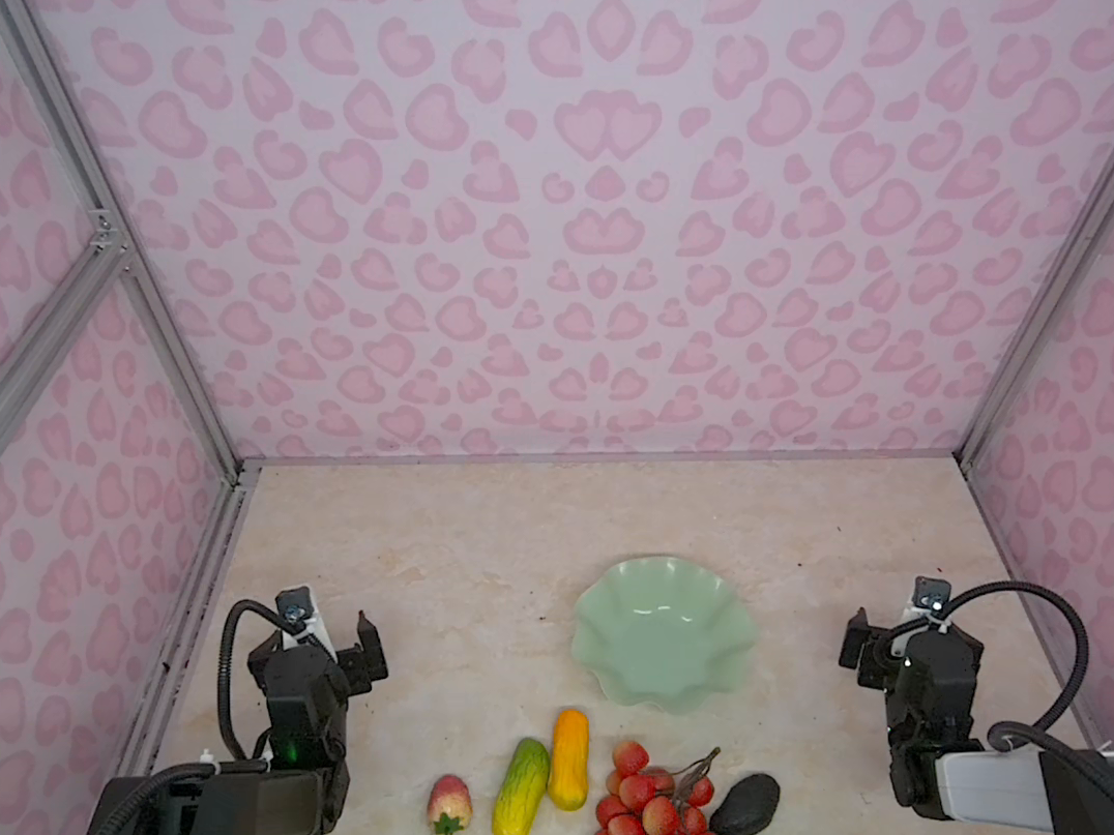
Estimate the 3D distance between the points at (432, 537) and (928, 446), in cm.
81.6
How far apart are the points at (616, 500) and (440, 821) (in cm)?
54.9
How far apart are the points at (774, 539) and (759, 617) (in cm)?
13.5
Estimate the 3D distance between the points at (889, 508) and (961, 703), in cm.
53.0
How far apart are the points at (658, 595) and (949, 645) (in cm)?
37.2
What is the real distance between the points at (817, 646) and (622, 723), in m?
0.293
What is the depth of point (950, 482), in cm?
120.7
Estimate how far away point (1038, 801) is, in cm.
55.2
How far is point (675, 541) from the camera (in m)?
1.133
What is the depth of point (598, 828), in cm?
86.0
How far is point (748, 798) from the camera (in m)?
0.862
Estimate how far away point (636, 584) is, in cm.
101.9
